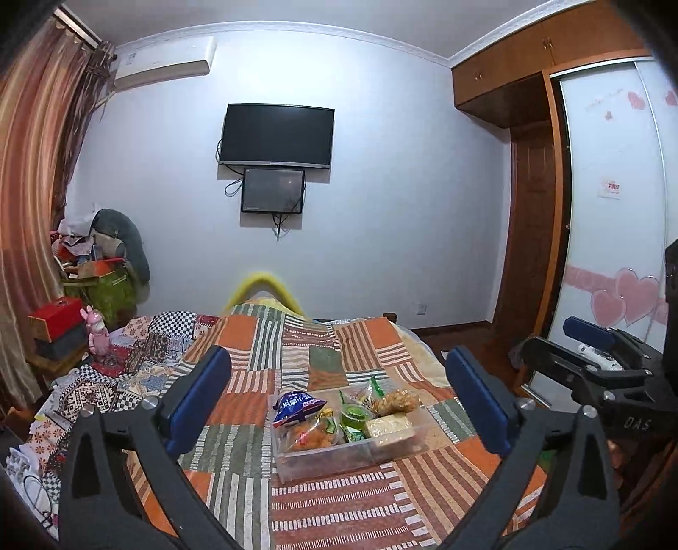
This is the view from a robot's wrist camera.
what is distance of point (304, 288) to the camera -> around 71.2 in
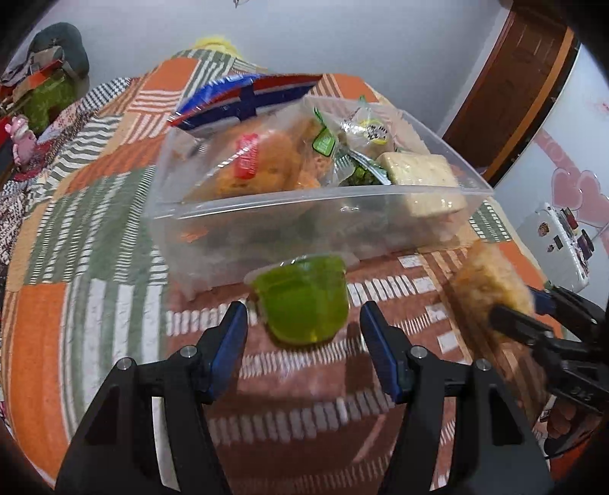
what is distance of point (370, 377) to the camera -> around 4.5 in
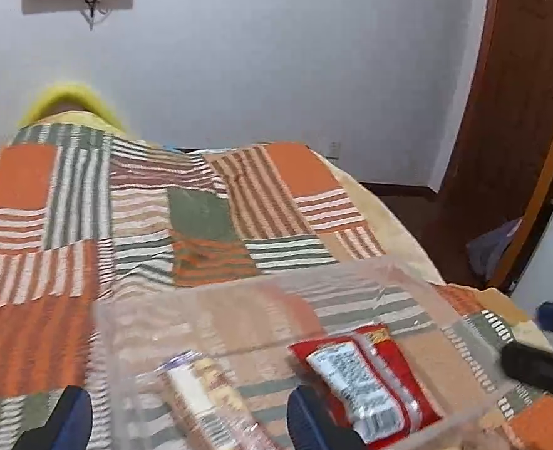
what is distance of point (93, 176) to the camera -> around 22.7 in
